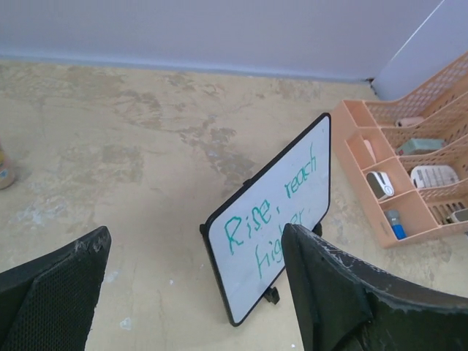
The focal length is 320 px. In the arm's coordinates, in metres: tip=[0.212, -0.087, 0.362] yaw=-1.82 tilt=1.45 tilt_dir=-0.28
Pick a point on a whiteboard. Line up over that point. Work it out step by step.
Whiteboard: pixel (284, 197)
Where the gripper would land: (138, 340)
Error right in the picture ≈ 0.167 m
Error up in the picture ≈ 0.172 m
Picture right, in the arm's axes = (cos(yaw), sin(yaw)) = (cos(-1.82), sin(-1.82)) = (-0.247, -0.969)
Picture up, in the arm's axes = (-sin(yaw), cos(yaw)) = (0.969, -0.247)
Move = error right × picture right + error up × picture up = 0.167 × (-0.247, -0.969) + 0.172 × (0.969, -0.247) = (0.125, -0.204) m
Goal = tip + move = (0.212, -0.087) + (0.125, -0.204) = (0.337, -0.291) m
Distance to move = √(0.125² + (-0.204)²) = 0.239 m
Lined up before the move (within 0.02 m)? 0.239 ≥ 0.02, so no
